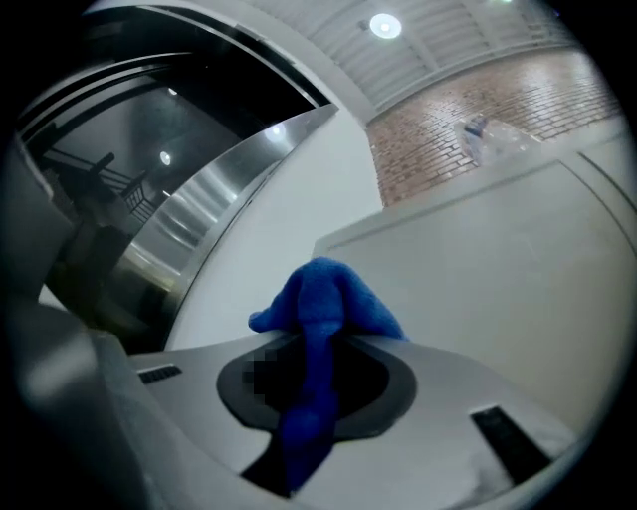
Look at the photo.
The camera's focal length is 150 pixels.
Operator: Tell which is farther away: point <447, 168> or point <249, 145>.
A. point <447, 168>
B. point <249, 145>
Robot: A.
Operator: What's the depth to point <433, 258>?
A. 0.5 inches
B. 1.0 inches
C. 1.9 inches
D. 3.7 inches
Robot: D.
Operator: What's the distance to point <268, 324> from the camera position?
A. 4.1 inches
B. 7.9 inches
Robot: A.
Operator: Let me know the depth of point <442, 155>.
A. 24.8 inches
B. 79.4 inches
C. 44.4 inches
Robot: A.
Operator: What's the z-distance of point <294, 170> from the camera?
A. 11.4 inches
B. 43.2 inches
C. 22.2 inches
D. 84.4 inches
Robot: A.
